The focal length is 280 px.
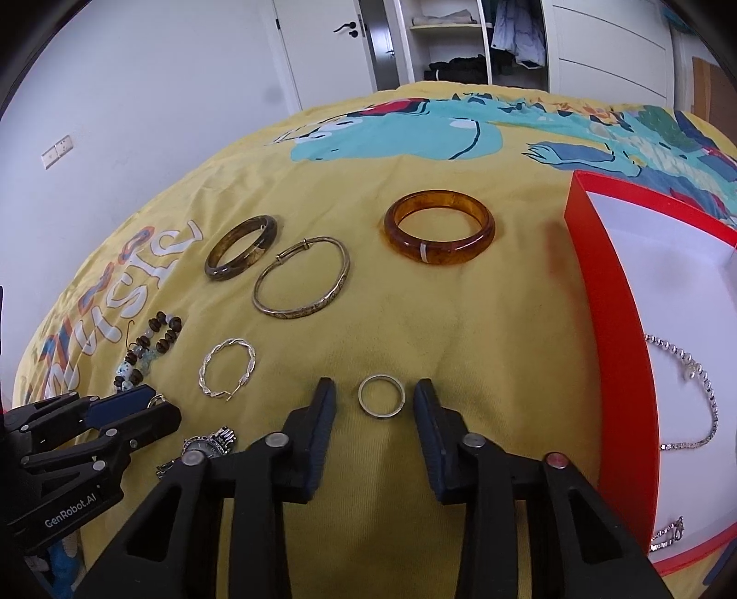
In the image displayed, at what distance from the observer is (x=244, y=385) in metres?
0.130

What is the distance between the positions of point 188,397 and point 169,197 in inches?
19.92

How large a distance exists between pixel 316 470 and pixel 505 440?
6.8cm

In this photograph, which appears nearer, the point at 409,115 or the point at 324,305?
the point at 324,305

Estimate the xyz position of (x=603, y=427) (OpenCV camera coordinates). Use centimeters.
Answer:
(9.0, 4.5, 7.9)

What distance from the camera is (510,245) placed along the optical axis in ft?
0.508

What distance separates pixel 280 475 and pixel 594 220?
0.167 meters

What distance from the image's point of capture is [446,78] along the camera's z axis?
1039 mm

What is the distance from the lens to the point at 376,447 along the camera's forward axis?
0.100m

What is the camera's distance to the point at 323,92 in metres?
1.510

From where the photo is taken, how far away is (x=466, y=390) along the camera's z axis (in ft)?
0.352

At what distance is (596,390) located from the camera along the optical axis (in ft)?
0.294

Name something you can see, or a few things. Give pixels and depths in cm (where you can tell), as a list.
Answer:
- plain silver ring [382,402]
- red box [612,322]: 8.6 cm
- amber bangle [439,233]

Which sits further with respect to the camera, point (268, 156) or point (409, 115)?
point (409, 115)

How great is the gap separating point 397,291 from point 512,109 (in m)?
0.570

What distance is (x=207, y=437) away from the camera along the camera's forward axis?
0.364 ft

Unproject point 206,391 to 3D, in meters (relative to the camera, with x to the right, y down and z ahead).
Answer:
(-0.090, 0.042, 0.130)

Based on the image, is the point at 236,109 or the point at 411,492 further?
the point at 236,109
